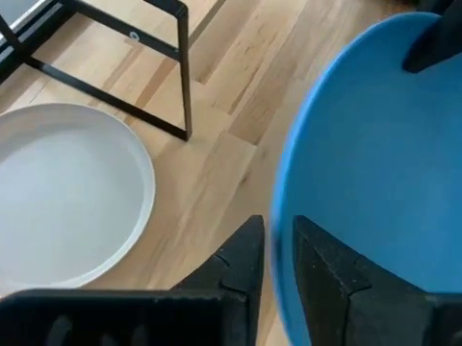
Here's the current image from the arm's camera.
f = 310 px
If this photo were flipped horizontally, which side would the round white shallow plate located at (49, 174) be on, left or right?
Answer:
right
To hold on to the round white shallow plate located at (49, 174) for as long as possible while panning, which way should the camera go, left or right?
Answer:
left
